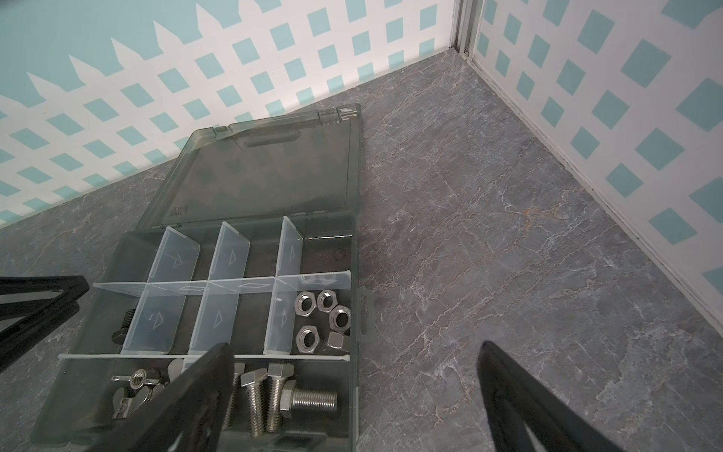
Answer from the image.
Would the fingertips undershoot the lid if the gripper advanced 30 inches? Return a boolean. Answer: false
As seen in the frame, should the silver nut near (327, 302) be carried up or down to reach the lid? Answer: up
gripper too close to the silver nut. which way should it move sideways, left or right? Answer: right
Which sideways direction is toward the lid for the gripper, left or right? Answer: left
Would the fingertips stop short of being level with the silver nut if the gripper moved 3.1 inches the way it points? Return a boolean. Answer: true
